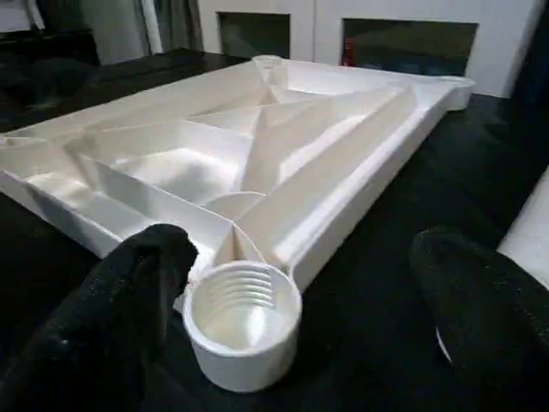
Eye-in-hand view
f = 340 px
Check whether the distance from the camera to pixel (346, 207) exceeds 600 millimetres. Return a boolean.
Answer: false
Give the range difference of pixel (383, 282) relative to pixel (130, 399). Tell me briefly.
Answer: Roughly 158 millimetres farther from the camera.
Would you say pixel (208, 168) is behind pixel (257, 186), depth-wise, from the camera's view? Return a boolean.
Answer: true
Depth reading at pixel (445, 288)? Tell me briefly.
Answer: 80 millimetres from the camera.
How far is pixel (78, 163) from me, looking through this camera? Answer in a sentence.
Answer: Its depth is about 330 millimetres.
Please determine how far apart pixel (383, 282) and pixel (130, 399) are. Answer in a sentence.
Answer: That's roughly 187 millimetres.
